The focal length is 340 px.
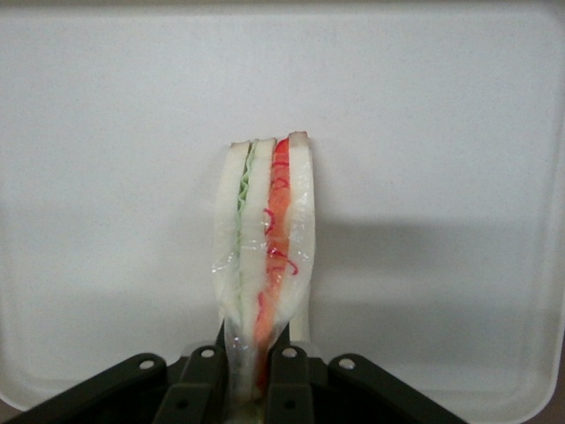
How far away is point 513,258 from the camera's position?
8.52 inches

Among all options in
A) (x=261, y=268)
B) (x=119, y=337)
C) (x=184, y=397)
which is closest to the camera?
(x=184, y=397)

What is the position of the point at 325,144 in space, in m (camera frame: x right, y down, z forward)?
(0.025, -0.044, 0.210)

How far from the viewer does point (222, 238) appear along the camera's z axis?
150 mm

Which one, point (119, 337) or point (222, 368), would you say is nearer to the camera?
point (222, 368)

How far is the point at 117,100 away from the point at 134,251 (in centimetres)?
9.6

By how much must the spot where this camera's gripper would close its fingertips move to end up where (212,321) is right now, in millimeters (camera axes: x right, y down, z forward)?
(-37, 19, 69)

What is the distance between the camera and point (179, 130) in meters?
0.21

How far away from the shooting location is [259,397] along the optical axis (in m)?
0.12

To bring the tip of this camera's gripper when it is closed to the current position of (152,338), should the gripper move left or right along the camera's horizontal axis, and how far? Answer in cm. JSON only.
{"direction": "left", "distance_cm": 8.0}

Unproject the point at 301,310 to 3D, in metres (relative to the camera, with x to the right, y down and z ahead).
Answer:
(0.007, 0.039, 0.142)

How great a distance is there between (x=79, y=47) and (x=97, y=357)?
20.5cm

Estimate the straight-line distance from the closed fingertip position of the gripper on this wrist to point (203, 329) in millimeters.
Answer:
86

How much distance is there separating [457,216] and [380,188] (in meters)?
0.05

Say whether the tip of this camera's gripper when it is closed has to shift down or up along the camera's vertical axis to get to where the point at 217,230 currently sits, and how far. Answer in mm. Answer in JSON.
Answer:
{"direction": "up", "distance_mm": 46}

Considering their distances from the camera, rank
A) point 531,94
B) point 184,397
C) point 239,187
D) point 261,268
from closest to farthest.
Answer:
point 184,397 < point 261,268 < point 239,187 < point 531,94

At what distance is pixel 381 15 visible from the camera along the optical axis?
196 mm

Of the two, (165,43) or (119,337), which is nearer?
(165,43)

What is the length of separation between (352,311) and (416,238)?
6.3 centimetres

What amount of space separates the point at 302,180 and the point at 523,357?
196mm

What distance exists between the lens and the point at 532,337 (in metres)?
0.22

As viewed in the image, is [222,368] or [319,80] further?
[319,80]

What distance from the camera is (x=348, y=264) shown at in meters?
0.22

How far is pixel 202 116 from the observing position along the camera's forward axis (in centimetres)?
21.0

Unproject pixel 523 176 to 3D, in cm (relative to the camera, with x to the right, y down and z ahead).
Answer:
(14.5, -2.5, 20.8)

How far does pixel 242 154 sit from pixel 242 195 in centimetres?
3.7

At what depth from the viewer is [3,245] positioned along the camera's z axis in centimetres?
22.9
